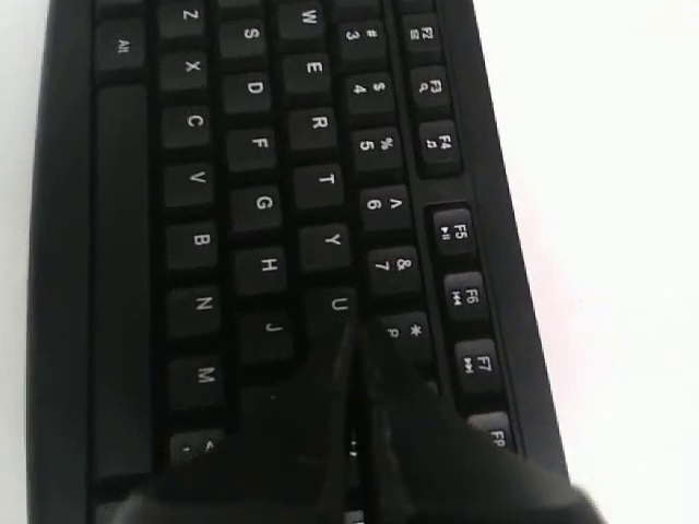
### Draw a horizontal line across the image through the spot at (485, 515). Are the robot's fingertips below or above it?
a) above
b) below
a) above

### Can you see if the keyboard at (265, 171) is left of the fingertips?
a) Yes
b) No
a) Yes

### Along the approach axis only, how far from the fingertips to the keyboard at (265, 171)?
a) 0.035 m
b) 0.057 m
b) 0.057 m

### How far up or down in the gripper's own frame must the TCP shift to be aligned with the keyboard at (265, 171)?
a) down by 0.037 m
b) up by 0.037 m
b) up by 0.037 m

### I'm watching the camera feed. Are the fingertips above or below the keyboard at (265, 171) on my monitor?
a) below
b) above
a) below

